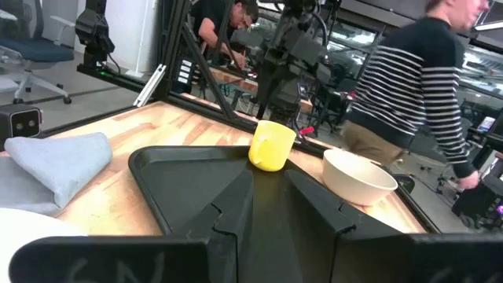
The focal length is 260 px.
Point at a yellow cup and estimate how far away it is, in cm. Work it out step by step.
Position in the image: (275, 137)
Edge pixels: (262, 169), (279, 124)
Apparent size = √((279 − 262)² + (169 − 124)²) = 48 px
Real size ≈ 10.1 cm
Distance from the camera = focal length × real size ÷ apparent size = 260 × 10.1 ÷ 48 = 54.7 cm
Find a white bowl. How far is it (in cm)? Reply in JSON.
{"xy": [360, 189], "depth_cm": 51.3}
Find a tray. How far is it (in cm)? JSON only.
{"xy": [301, 216], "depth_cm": 8.3}
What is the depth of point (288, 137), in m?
0.525
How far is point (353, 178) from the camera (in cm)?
50.8
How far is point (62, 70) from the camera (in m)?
3.176
